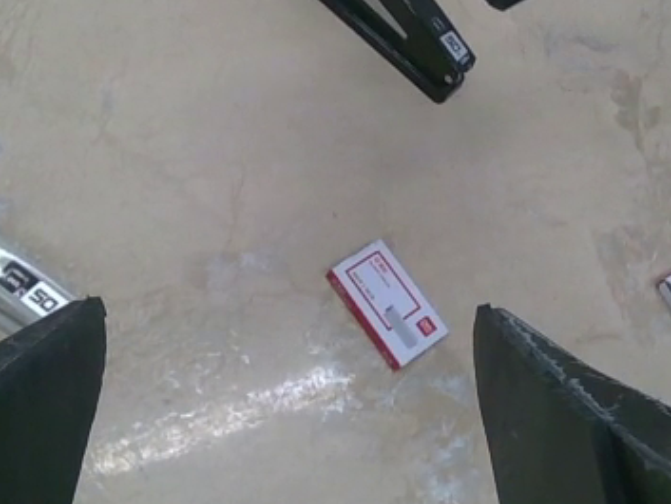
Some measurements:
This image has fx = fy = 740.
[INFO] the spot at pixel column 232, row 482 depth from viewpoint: 38.1 cm.
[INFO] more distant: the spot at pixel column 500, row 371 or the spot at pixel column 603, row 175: The spot at pixel column 603, row 175.
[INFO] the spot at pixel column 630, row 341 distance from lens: 48.2 cm.
